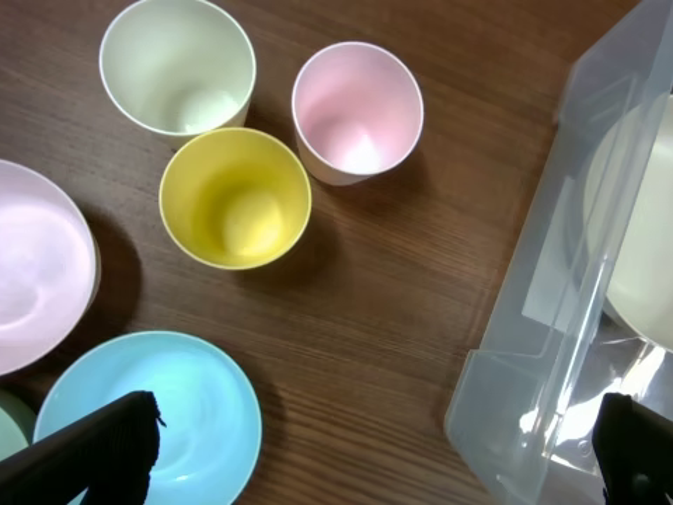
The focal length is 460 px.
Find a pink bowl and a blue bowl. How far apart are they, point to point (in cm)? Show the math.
Pink bowl: at (11, 244), depth ≈ 28.3 cm
Blue bowl: at (168, 364), depth ≈ 30.0 cm
Gap across the image ≈ 12.1 cm
Depth gap = 30.0 − 28.3 = 1.7 cm
Straight-line distance = √(gap across the image² + depth gap²) = √(12.1² + 1.7²) = 12.2 cm
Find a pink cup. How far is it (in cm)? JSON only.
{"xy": [355, 97], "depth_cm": 31.4}
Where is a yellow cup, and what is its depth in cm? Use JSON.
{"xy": [233, 183], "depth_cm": 30.8}
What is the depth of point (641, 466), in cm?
7.9
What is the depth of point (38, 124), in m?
0.29
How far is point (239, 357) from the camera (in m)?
0.31
